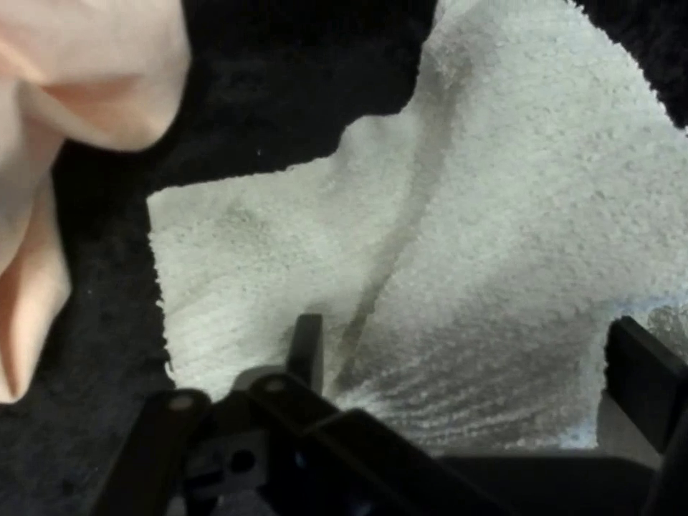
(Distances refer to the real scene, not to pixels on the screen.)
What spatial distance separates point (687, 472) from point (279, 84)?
0.503 feet

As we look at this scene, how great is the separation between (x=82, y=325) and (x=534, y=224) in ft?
0.509

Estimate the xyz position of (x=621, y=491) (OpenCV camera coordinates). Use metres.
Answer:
(0.046, 0.038, 0.084)

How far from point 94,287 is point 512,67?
0.505 feet

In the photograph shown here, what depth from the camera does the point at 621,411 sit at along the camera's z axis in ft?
0.480

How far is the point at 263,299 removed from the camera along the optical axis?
0.181 metres

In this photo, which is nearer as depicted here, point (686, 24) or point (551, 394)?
point (551, 394)

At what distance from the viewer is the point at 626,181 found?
0.137m

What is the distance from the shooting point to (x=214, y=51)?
0.172m

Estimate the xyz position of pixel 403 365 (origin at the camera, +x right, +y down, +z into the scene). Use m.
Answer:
(0.018, 0.032, 0.157)

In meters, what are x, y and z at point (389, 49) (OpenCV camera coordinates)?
(0.016, -0.071, 0.179)

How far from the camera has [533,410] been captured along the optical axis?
147 mm

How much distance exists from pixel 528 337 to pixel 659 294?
35 millimetres

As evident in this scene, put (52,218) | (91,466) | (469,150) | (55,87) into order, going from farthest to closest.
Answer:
1. (91,466)
2. (52,218)
3. (469,150)
4. (55,87)

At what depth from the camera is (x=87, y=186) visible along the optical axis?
177 mm

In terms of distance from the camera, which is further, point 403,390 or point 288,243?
point 288,243

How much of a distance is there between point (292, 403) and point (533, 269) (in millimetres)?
77

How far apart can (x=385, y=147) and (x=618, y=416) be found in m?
0.109

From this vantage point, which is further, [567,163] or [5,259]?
[5,259]

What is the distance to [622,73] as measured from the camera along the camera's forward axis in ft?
0.460

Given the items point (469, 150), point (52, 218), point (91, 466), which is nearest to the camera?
point (469, 150)

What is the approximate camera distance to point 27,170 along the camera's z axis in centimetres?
12.4

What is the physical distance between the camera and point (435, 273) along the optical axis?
15.5cm
